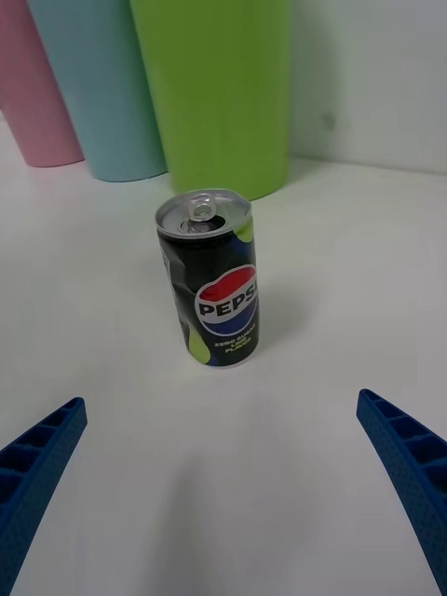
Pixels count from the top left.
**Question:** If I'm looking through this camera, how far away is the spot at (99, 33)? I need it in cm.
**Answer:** about 39.0cm

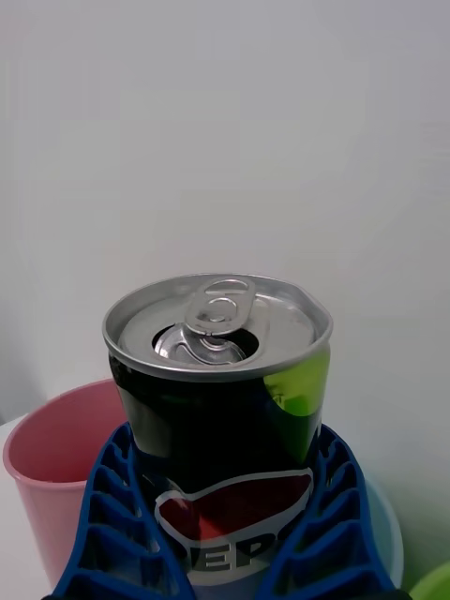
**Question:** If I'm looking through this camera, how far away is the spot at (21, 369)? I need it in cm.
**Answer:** about 80.3cm

